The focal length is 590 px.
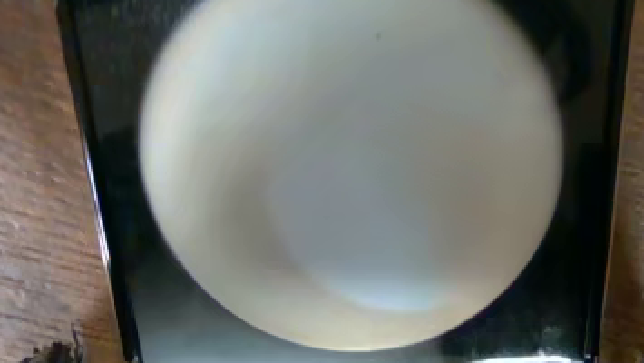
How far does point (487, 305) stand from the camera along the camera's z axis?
84mm

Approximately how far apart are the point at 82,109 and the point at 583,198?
6.9 centimetres

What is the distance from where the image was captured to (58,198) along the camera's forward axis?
9.0cm

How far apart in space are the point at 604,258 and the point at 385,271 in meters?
0.031

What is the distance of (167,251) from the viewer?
0.087 metres

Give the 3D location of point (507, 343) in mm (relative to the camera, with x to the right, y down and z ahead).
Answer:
(28, 24, 86)

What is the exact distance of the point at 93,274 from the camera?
9.4 centimetres

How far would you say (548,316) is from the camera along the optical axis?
0.274ft

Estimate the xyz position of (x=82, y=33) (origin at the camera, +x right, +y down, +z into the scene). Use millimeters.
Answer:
(-31, -19, 78)

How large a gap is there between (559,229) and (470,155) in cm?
1.7

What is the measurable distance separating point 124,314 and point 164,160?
1.07 inches

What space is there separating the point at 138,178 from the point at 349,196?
0.030m

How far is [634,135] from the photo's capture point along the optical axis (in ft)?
0.250

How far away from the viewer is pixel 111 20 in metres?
0.077

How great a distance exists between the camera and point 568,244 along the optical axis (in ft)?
0.262

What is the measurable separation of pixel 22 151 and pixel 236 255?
0.035m

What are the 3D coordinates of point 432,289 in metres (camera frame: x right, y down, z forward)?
(0.016, 0.015, 0.083)

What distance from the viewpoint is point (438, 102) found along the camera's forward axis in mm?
75
